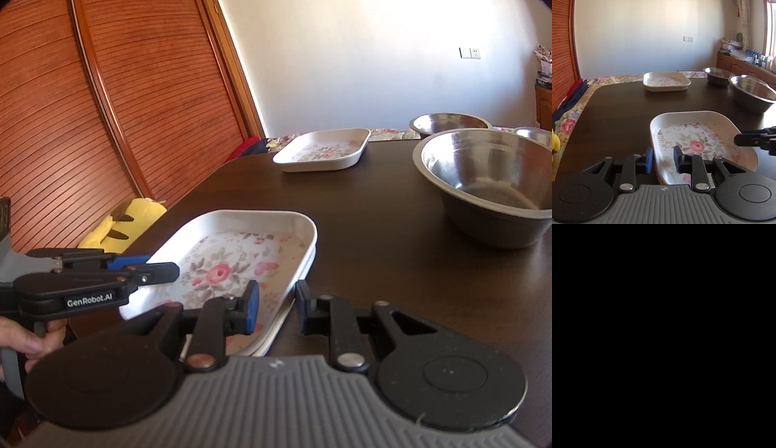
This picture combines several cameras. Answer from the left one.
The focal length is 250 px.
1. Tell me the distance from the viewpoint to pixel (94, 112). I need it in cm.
Roughly 65.1 cm.
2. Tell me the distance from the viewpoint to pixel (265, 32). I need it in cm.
Roughly 172.0 cm.
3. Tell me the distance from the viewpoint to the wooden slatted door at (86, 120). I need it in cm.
Roughly 63.2 cm.
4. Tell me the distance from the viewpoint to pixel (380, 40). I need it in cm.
Roughly 140.6 cm.
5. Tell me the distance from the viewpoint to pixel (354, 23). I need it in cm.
Roughly 140.1 cm.
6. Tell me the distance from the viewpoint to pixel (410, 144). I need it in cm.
Roughly 34.8 cm.
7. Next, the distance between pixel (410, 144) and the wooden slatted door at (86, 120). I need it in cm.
Roughly 92.9 cm.
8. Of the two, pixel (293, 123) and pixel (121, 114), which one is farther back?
Pixel (293, 123).
